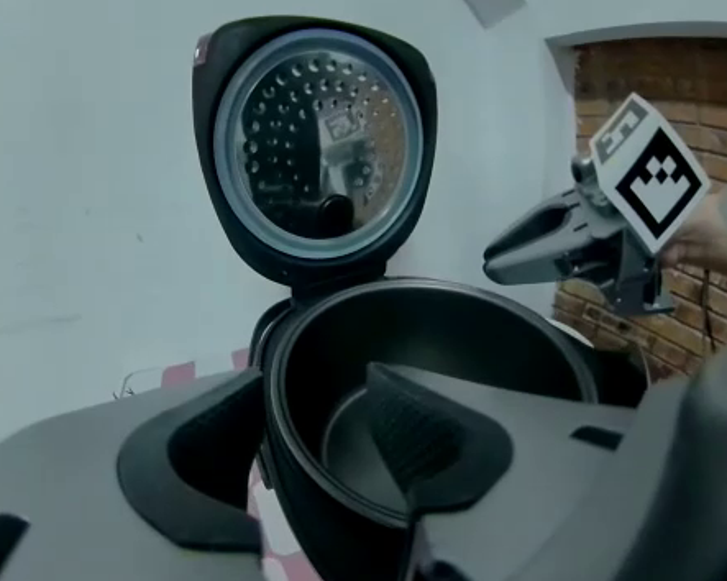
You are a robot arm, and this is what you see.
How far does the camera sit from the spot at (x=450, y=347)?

29.4 cm

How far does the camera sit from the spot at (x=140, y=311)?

31.7 cm

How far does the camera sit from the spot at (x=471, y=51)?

45.4 cm

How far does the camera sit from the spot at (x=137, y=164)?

23.4 cm

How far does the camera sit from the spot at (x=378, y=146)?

24.7 cm

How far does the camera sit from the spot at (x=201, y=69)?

11.1 cm

